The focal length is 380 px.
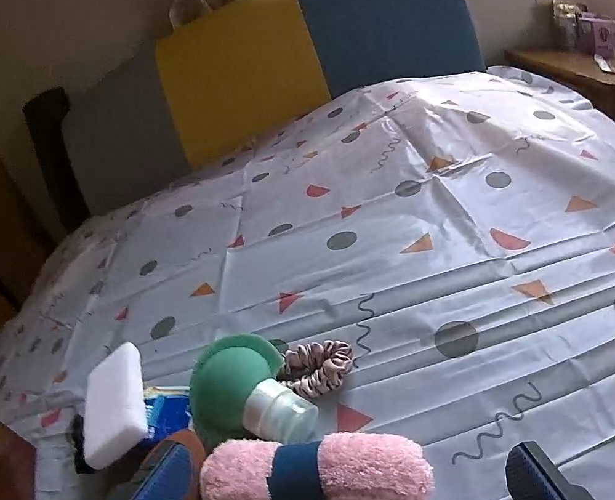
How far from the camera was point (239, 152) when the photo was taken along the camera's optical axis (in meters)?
0.863

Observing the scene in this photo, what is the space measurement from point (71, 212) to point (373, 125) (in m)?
1.037

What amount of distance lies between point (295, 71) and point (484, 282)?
727mm

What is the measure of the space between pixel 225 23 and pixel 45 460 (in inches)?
36.21

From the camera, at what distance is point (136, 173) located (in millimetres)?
951

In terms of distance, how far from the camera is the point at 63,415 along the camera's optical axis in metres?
0.317

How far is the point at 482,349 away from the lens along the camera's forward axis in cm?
22.2

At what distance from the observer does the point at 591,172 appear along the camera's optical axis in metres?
0.308

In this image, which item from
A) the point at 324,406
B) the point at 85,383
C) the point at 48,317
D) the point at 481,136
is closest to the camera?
the point at 324,406

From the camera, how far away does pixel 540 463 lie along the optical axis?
0.243ft

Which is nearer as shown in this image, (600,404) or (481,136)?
(600,404)

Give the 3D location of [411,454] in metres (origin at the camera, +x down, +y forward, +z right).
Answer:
(0.094, 0.153, 0.048)

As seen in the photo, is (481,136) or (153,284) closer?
(481,136)

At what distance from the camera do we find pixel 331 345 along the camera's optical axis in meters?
0.251

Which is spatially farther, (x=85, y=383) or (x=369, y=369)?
(x=85, y=383)

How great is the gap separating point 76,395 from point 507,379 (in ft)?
1.339

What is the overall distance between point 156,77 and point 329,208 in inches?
28.39

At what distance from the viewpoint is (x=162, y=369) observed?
1.032ft

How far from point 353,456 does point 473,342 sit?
0.396ft

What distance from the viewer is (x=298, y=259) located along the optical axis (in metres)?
0.376

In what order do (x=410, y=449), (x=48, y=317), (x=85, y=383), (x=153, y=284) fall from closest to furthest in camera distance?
1. (x=410, y=449)
2. (x=85, y=383)
3. (x=153, y=284)
4. (x=48, y=317)

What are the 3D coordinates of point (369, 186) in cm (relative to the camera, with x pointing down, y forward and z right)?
(-7.7, 44.2, 7.2)

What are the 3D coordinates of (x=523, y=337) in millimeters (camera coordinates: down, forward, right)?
(53, 217, 143)
